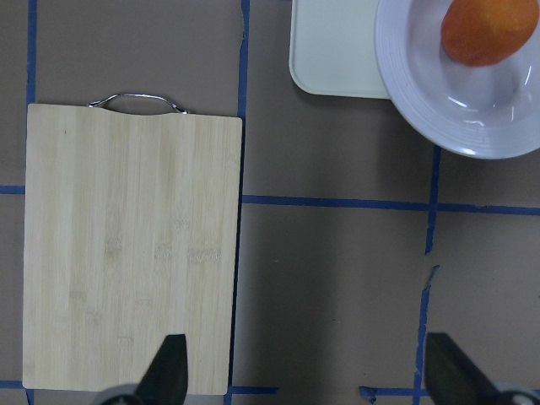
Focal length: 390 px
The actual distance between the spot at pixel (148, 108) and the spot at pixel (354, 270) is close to 12.4 inches.
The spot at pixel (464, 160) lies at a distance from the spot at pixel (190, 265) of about 14.1 inches.
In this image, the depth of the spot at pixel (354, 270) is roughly 19.1 inches.
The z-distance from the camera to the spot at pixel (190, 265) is 18.2 inches.
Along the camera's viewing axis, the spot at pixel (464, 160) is 19.1 inches out.
